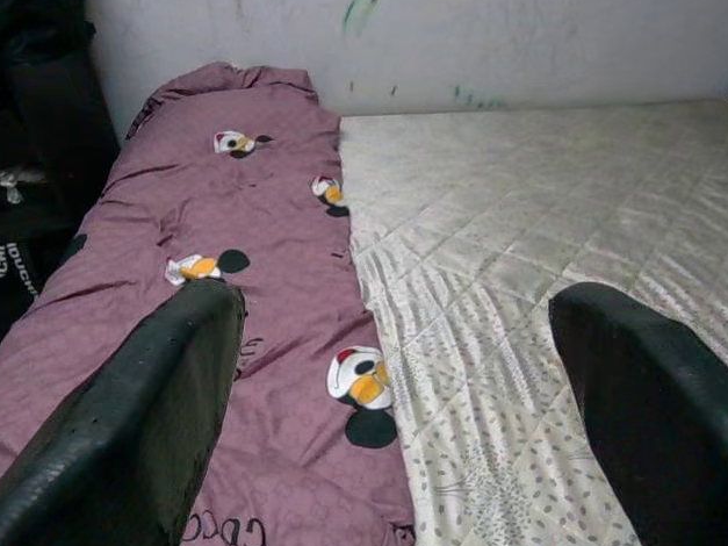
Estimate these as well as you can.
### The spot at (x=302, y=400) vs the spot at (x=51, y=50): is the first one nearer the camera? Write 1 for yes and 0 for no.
1

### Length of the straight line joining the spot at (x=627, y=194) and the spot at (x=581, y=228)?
The real-world distance between the spot at (x=627, y=194) and the spot at (x=581, y=228) is approximately 0.190 metres.

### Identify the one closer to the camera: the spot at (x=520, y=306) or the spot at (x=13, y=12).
Between the spot at (x=520, y=306) and the spot at (x=13, y=12), the one more in the foreground is the spot at (x=520, y=306).

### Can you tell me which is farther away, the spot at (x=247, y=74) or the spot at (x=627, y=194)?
Of the spot at (x=247, y=74) and the spot at (x=627, y=194), the one sitting further away is the spot at (x=247, y=74).

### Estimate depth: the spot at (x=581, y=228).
The spot at (x=581, y=228) lies at roughly 0.852 metres from the camera.

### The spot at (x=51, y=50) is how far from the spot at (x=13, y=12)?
Between the spot at (x=13, y=12) and the spot at (x=51, y=50), the distance is 0.085 metres.

